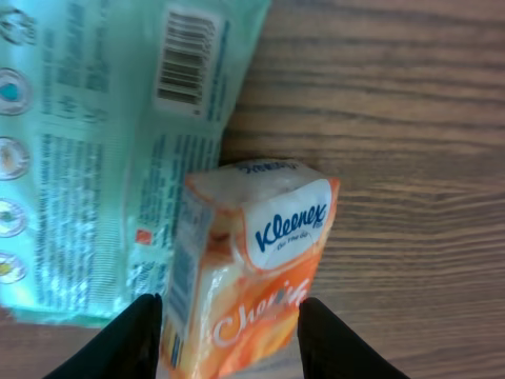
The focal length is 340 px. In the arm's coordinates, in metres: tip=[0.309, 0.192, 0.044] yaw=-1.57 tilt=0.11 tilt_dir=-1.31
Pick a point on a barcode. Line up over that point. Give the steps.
Barcode: pixel (185, 64)
Where the gripper would land: (230, 303)
Error right in the picture ≈ -0.011 m
Error up in the picture ≈ 0.064 m
Picture right, in the arm's axes = (cos(yaw), sin(yaw)) = (cos(-1.57), sin(-1.57)) = (0.001, -1.000)
Picture up, in the arm's axes = (-sin(yaw), cos(yaw)) = (1.000, 0.001)
Move = error right × picture right + error up × picture up = -0.011 × (0.001, -1.000) + 0.064 × (1.000, 0.001) = (0.064, 0.011) m
Goal = tip + move = (0.309, 0.192) + (0.064, 0.011) = (0.373, 0.203) m
Length of the move = √(0.064² + 0.011²) = 0.065 m
Lined up already (within 0.02 m)? 0.065 ≥ 0.02, so no
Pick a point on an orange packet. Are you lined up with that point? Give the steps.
Orange packet: pixel (258, 208)
Where the gripper would land: (230, 303)
Error right in the picture ≈ 0.007 m
Error up in the picture ≈ 0.028 m
Picture right, in the arm's axes = (cos(yaw), sin(yaw)) = (cos(-1.57), sin(-1.57)) = (0.001, -1.000)
Picture up, in the arm's axes = (-sin(yaw), cos(yaw)) = (1.000, 0.001)
Move = error right × picture right + error up × picture up = 0.007 × (0.001, -1.000) + 0.028 × (1.000, 0.001) = (0.028, -0.007) m
Goal = tip + move = (0.309, 0.192) + (0.028, -0.007) = (0.337, 0.185) m
Length of the move = √(0.028² + (-0.007)²) = 0.029 m
Lined up (within 0.02 m)? 0.029 ≥ 0.02, so no
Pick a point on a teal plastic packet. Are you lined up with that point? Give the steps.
Teal plastic packet: pixel (110, 74)
Where the gripper would land: (230, 303)
Error right in the picture ≈ -0.032 m
Error up in the picture ≈ 0.061 m
Picture right, in the arm's axes = (cos(yaw), sin(yaw)) = (cos(-1.57), sin(-1.57)) = (0.001, -1.000)
Picture up, in the arm's axes = (-sin(yaw), cos(yaw)) = (1.000, 0.001)
Move = error right × picture right + error up × picture up = -0.032 × (0.001, -1.000) + 0.061 × (1.000, 0.001) = (0.061, 0.032) m
Goal = tip + move = (0.309, 0.192) + (0.061, 0.032) = (0.370, 0.224) m
Length of the move = √(0.061² + 0.032²) = 0.069 m
Lined up (within 0.02 m)? 0.069 ≥ 0.02, so no
